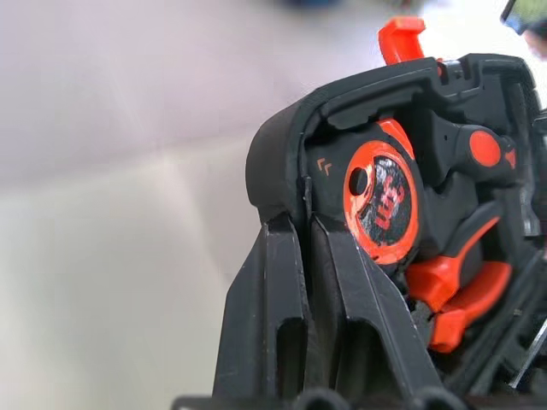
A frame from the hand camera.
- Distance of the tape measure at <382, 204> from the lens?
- Around 12.6cm.
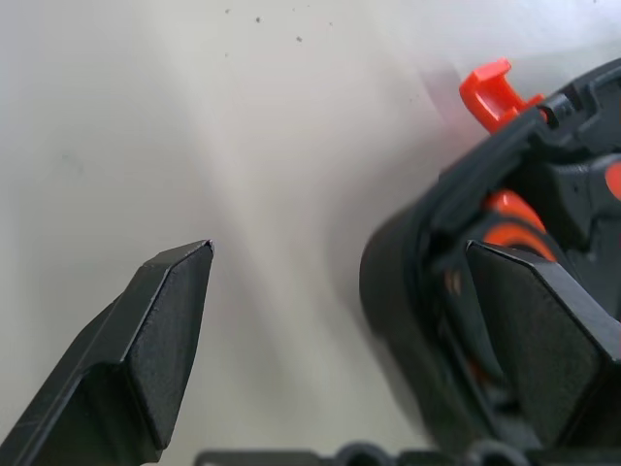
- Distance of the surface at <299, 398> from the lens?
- Around 11.4cm.
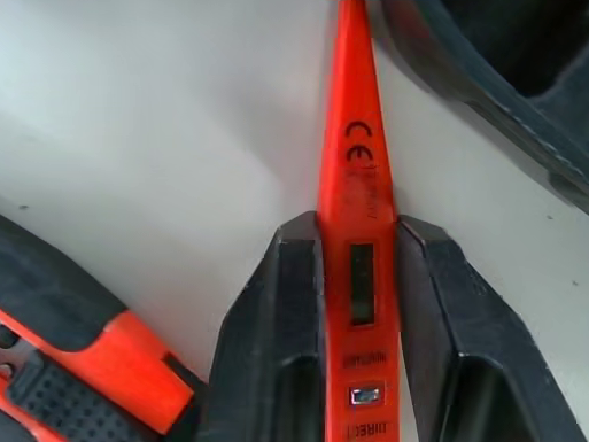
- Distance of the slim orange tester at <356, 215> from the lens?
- Around 8.9cm.
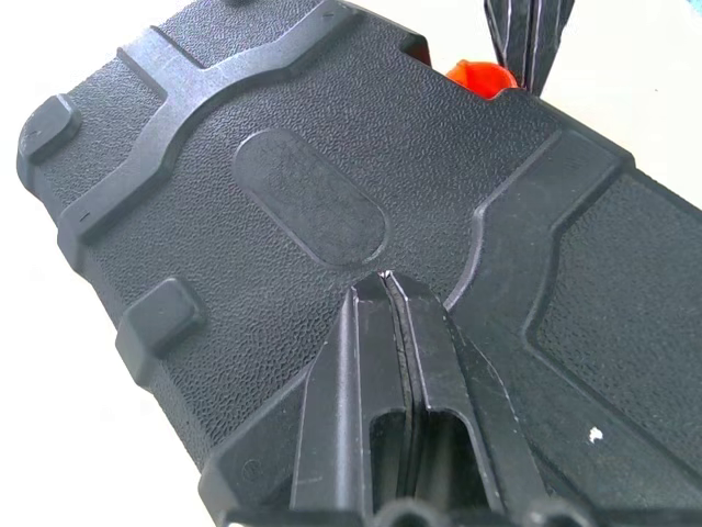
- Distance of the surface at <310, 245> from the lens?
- Around 11.9cm.
